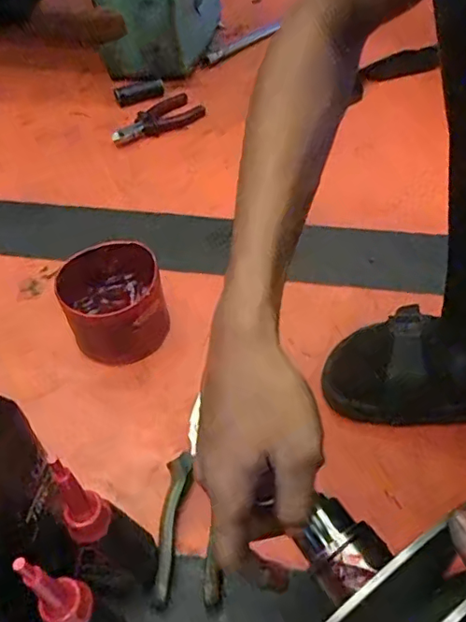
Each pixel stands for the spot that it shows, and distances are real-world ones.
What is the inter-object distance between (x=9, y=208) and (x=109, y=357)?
0.314 m

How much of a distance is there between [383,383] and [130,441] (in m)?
0.239

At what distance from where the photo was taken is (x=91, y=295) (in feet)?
1.915

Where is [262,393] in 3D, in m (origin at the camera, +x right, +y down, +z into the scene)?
(0.016, 0.043, 0.291)

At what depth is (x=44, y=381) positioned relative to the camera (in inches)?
21.82

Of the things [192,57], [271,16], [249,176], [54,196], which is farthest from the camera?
[271,16]

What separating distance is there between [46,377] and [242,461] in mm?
335

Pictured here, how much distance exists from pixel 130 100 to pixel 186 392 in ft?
1.838

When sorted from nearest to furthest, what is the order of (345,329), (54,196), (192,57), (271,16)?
(345,329) → (54,196) → (192,57) → (271,16)

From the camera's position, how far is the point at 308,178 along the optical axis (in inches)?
13.79

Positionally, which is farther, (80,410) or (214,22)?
(214,22)

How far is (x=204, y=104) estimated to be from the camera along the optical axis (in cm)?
86.3

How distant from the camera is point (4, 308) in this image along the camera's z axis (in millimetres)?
621

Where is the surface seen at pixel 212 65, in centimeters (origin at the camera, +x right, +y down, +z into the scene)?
(-3.7, -44.2, 95.8)

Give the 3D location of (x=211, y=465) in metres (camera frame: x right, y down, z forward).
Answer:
(-0.011, 0.081, 0.292)

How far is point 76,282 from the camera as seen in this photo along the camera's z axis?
57.4 centimetres

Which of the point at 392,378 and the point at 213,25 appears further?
the point at 213,25

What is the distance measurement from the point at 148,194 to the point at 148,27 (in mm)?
337

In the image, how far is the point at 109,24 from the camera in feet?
2.810

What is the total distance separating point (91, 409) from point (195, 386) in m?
0.102

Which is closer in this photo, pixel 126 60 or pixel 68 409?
pixel 68 409

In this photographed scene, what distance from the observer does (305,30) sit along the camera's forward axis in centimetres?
34.5

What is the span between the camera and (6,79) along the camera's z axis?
923 mm
